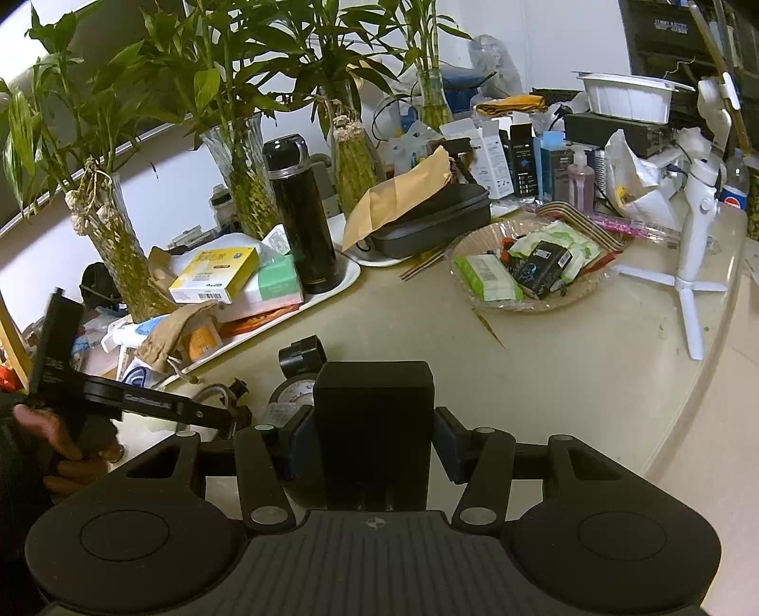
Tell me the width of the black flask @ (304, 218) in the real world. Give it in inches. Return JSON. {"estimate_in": 2.5}
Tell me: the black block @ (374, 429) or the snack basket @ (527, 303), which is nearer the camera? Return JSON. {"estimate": "black block"}
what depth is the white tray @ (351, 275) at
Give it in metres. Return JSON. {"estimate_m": 0.547}
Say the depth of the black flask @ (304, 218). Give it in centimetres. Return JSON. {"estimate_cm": 47.6}
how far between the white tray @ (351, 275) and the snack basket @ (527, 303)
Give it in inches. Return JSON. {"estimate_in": 10.7}
